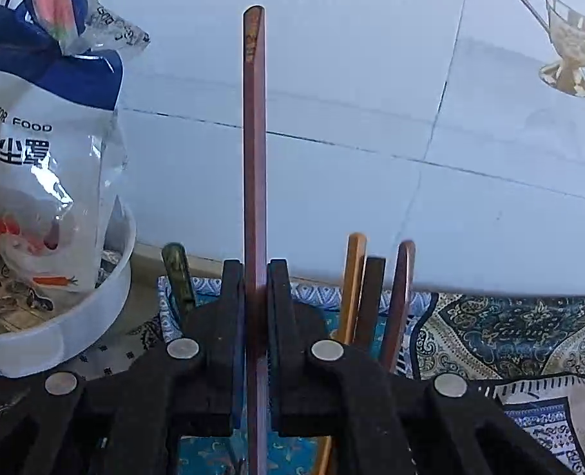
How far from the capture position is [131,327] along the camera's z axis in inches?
12.20

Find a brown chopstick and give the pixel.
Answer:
[254,144]

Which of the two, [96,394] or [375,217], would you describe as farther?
[375,217]

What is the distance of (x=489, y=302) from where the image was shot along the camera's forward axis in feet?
1.067

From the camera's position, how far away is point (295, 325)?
9.2cm

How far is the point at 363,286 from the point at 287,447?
0.597 ft

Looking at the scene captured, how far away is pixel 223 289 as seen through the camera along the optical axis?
0.345 ft

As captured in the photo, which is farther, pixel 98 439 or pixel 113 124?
pixel 113 124

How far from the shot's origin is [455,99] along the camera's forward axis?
248 millimetres

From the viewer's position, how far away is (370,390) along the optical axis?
7.3 centimetres

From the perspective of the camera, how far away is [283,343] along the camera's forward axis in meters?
0.086

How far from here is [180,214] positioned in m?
0.323

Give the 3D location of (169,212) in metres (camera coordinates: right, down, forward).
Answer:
(-0.103, -0.020, 0.322)

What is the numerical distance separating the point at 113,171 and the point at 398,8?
20.3 centimetres

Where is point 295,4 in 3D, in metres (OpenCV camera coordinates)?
(0.004, -0.148, 0.222)

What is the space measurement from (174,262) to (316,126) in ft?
0.578

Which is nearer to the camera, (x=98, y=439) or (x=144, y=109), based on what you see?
(x=98, y=439)

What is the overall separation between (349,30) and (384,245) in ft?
0.563
